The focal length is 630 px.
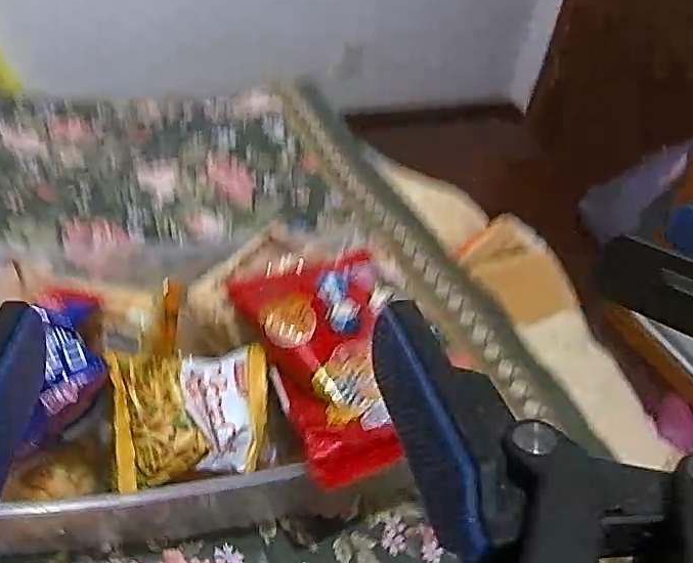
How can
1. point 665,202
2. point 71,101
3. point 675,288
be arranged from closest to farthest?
point 675,288
point 71,101
point 665,202

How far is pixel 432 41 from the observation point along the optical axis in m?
1.907

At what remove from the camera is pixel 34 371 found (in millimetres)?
106

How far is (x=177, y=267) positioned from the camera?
14.04 inches

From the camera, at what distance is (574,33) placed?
201.3cm

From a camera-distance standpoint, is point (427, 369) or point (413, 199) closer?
point (427, 369)

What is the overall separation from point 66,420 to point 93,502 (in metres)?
0.037

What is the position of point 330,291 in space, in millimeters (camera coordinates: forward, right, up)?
(323, -8, -5)

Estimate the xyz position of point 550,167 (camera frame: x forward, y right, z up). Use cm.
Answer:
(216.0, 74.0, 37.4)

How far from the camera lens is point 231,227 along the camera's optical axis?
527 mm

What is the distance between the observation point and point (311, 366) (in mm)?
291

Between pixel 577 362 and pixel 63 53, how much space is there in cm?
126.6

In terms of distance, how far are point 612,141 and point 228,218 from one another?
1841mm

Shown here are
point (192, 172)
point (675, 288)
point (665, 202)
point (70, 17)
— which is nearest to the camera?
point (675, 288)

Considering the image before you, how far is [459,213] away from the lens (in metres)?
0.592

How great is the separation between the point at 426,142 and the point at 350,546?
183.9 cm

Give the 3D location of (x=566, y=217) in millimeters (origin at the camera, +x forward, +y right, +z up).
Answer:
(1920, 704, 174)

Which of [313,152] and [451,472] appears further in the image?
[313,152]

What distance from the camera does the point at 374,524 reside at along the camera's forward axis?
13.23 inches

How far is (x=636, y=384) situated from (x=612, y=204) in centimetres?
62.0

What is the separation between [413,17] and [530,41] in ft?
2.019

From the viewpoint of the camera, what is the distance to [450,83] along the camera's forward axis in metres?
2.094

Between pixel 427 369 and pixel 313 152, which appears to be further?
pixel 313 152
